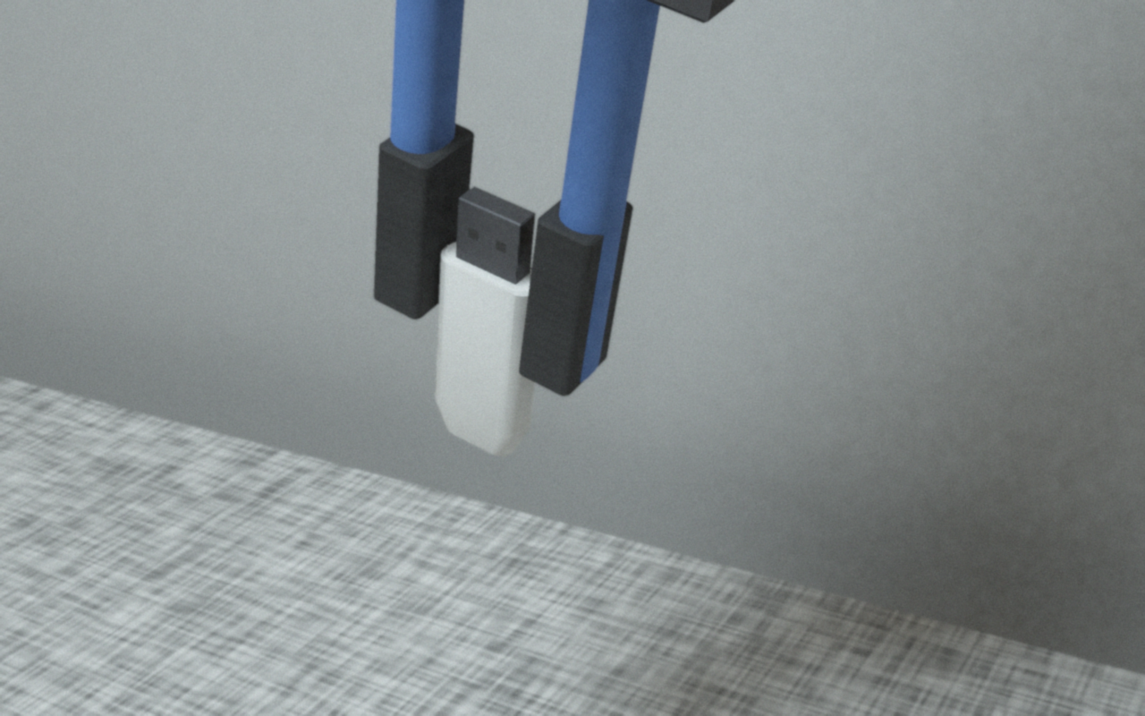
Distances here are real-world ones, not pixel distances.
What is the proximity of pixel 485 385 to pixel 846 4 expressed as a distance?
22.7 cm

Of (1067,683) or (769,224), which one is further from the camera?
(769,224)

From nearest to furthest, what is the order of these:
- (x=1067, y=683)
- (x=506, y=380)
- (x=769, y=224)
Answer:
(x=506, y=380) < (x=1067, y=683) < (x=769, y=224)

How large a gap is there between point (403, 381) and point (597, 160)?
37.3 centimetres

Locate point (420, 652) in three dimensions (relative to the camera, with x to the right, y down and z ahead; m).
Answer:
(-0.044, 0.085, 0.426)

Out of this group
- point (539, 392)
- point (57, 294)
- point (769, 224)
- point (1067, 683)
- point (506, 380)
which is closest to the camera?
point (506, 380)

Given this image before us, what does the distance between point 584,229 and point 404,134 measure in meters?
0.033

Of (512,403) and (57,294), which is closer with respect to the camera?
(512,403)

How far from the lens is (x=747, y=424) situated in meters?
0.499

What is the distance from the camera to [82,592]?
46.4 cm

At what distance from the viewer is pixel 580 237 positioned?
21.8cm

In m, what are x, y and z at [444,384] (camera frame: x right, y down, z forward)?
(-0.022, 0.005, 0.257)

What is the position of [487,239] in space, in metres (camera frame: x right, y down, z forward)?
(-0.014, -0.019, 0.235)

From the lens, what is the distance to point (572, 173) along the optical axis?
0.214 meters

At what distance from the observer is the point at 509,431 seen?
0.255m

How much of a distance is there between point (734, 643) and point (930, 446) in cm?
9.6

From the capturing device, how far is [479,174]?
1.701 ft

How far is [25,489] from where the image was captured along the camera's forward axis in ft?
1.736

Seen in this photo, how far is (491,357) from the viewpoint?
0.246 metres

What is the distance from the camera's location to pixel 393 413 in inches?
23.01

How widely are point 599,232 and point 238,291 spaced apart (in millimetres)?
410

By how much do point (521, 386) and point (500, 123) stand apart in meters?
0.271

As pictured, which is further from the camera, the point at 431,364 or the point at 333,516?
the point at 431,364
